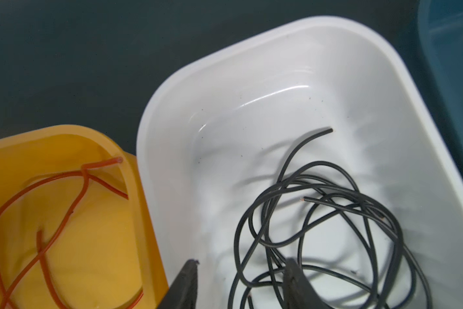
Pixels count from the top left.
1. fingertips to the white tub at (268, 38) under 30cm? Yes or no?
Yes
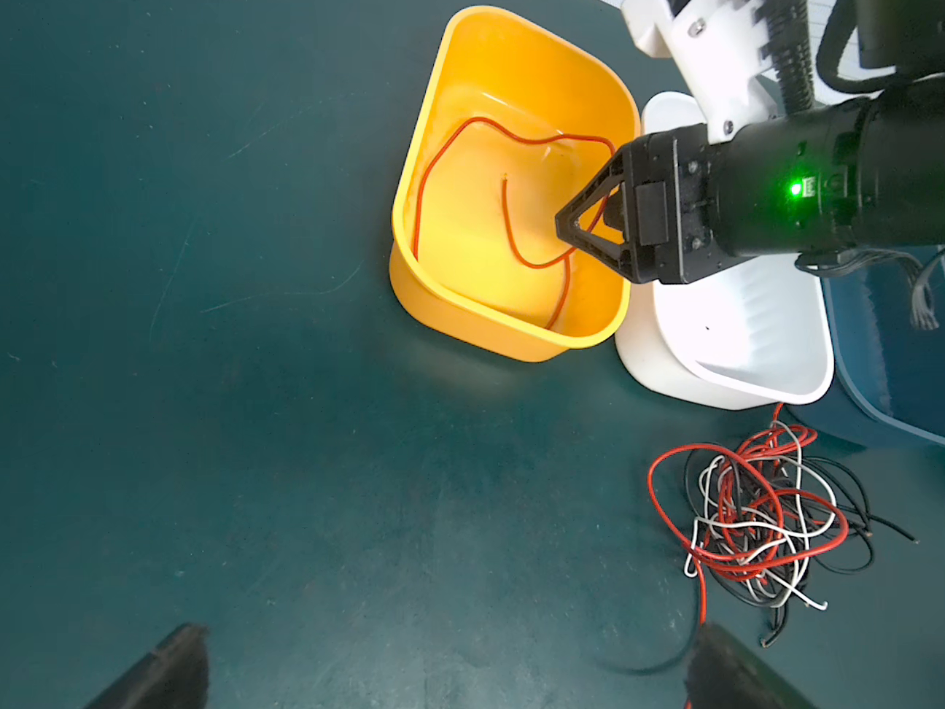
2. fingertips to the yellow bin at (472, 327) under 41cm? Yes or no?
Yes
